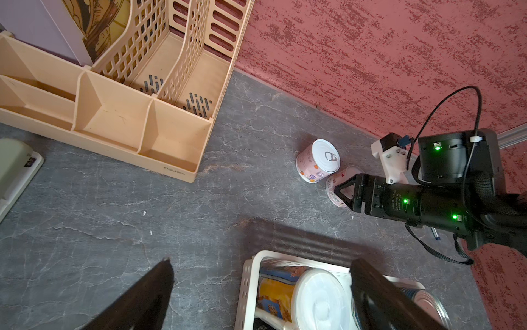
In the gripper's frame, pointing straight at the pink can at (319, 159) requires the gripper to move down.
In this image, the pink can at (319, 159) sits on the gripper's right.
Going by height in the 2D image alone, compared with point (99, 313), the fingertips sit higher.
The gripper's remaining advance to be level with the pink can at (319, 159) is 28.6 cm.
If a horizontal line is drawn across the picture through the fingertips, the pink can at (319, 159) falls above it.
